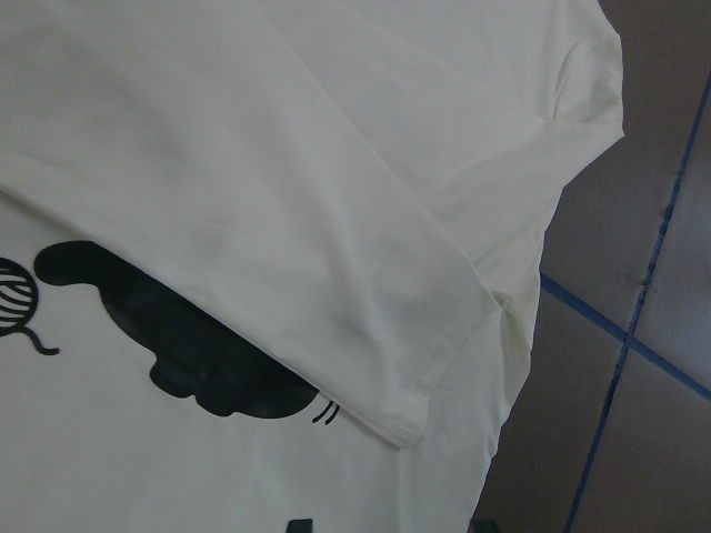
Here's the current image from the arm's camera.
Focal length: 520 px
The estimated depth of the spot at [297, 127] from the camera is 26.2cm.
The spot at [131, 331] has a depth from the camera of 22.8cm.
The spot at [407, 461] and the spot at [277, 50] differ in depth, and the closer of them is the spot at [277, 50].
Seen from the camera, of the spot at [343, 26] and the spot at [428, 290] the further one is the spot at [428, 290].
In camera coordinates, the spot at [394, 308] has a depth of 31.0cm.
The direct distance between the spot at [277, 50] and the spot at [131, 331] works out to 14.9cm.
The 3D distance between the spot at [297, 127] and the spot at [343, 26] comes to 6.2cm.
